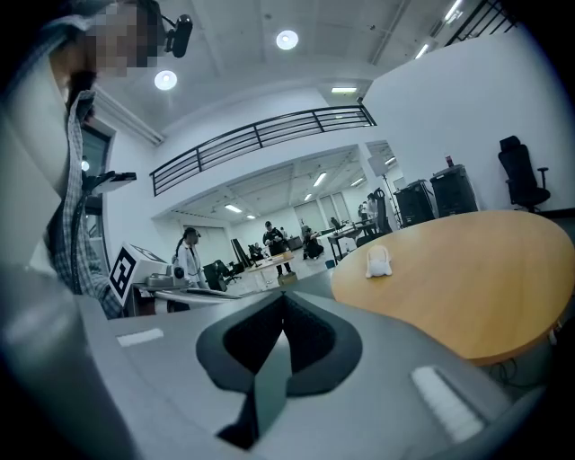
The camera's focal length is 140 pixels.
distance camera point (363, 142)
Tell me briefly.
The depth is 2.43 m.
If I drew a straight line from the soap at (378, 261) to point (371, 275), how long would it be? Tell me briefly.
Looks like 0.05 m.
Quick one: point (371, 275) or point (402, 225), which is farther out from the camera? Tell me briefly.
Point (402, 225) is further away.
